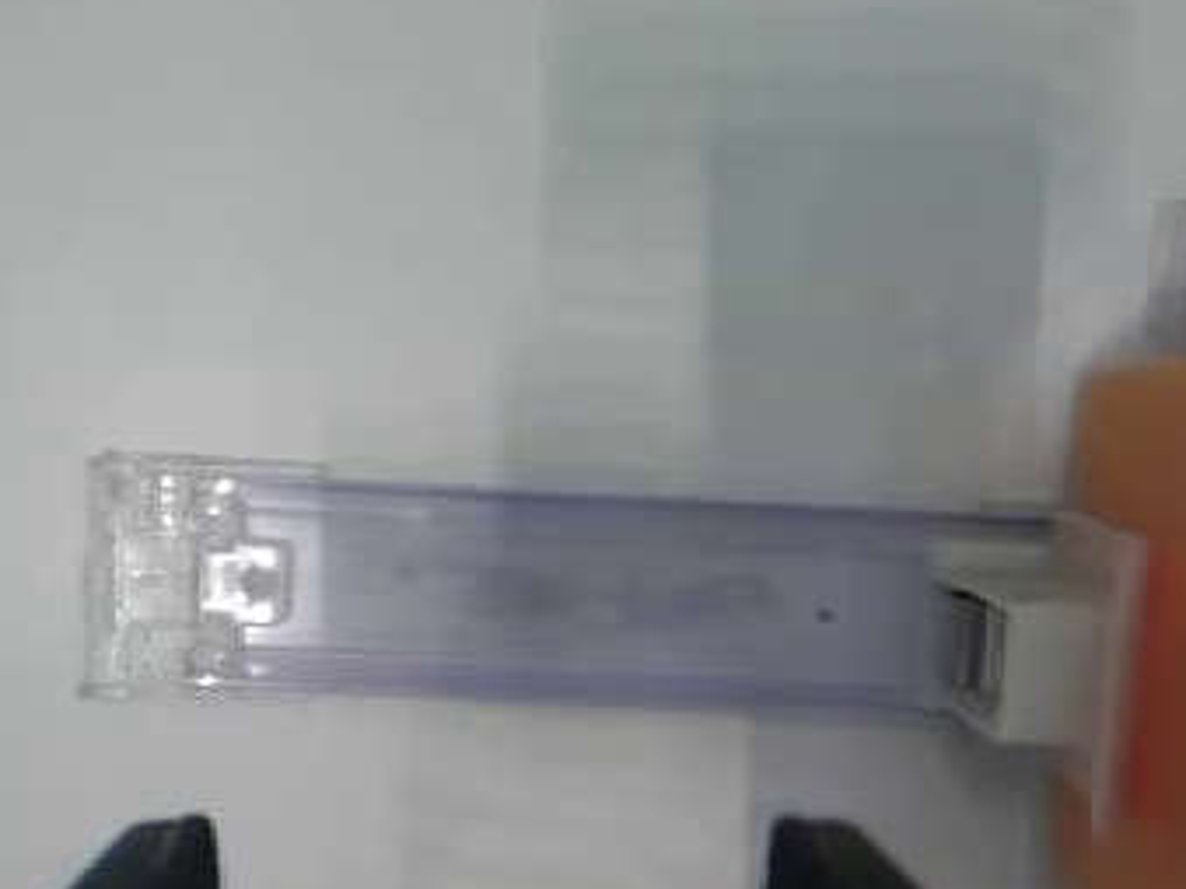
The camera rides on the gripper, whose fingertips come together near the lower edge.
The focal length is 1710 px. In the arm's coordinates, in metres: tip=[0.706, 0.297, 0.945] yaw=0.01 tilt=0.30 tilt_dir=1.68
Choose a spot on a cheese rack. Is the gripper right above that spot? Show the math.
Cheese rack: at (547, 589)
Going straight down, the gripper lands at: (506, 585)
Gap right in the image ≈ 0.007 m
Gap up in the image ≈ -0.001 m
Image right, in the arm's axes = (cos(yaw), sin(yaw)) = (cos(0.01), sin(0.01)) = (1.000, 0.010)
Image up, in the arm's axes = (-sin(yaw), cos(yaw)) = (-0.010, 1.000)
Move = gap right × image right + gap up × image up = 0.007 × (1.000, 0.010) + (-0.001) × (-0.010, 1.000) = (0.007, -0.001) m
Target = tip + move = (0.706, 0.297) + (0.007, -0.001) = (0.713, 0.296) m
Distance to move = √(0.007² + (-0.001)²) = 0.007 m
Lined up (within 0.02 m)? 0.007 < 0.02, so yes
